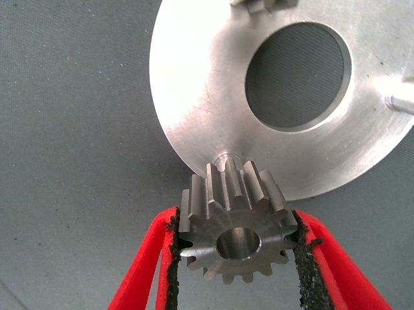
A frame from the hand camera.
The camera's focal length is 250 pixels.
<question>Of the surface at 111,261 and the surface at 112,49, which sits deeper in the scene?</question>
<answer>Of the pair the surface at 111,261 and the surface at 112,49, the one farther out is the surface at 111,261.</answer>
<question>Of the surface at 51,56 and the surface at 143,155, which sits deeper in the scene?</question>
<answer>Of the pair the surface at 51,56 and the surface at 143,155, the one farther out is the surface at 143,155.</answer>
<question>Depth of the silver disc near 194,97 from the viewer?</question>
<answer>The camera sees the silver disc near 194,97 at a depth of 117 mm.</answer>
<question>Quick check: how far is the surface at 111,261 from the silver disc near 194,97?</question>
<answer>From the surface at 111,261 to the silver disc near 194,97 it is 127 mm.</answer>
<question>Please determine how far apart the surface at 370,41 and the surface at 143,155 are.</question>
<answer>Taking depth into account, the surface at 370,41 and the surface at 143,155 are 120 mm apart.</answer>
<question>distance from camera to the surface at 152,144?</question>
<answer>The surface at 152,144 appears at a camera distance of 131 mm.</answer>
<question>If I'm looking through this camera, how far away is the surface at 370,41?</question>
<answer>The surface at 370,41 is at a depth of 110 mm.</answer>
